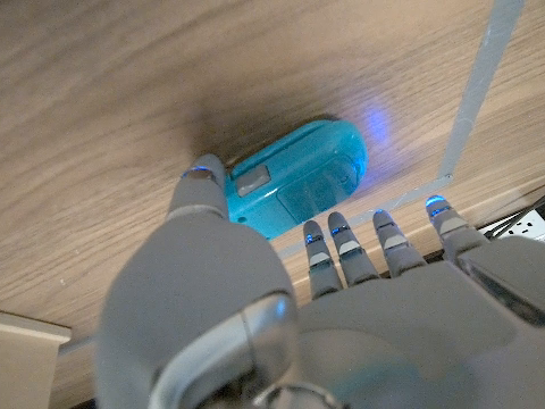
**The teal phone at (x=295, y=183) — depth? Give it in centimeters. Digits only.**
13.5

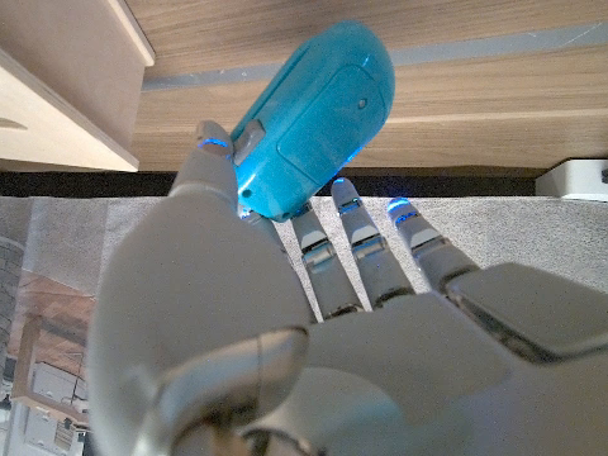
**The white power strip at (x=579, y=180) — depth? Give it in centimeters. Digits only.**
40.1

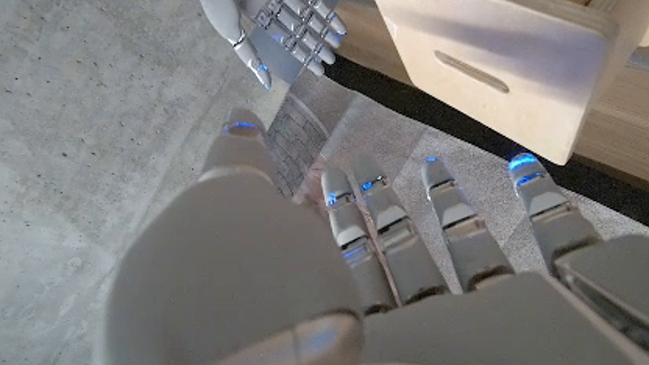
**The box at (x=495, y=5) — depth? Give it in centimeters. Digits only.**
16.9

